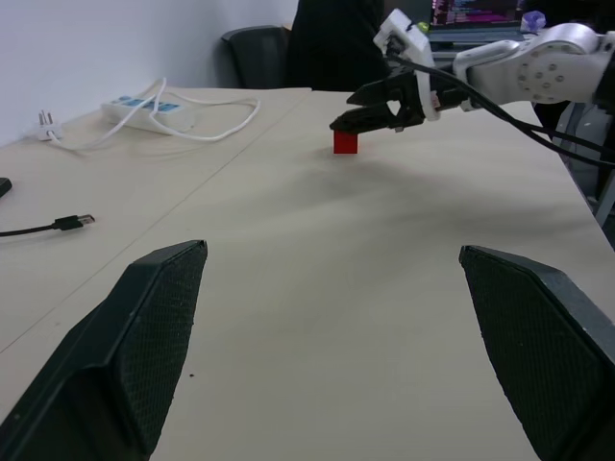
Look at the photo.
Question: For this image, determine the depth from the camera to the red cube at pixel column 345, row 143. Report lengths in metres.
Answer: The camera is 0.50 m from the red cube at pixel column 345, row 143.

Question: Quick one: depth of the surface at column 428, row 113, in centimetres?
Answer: Around 41 cm.

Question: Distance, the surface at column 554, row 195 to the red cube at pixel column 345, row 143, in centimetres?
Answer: Estimated: 25 cm.

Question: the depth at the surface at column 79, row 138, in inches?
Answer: Around 25 in.

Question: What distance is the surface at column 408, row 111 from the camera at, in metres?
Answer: Roughly 0.42 m.

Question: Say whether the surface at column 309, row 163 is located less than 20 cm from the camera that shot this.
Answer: No

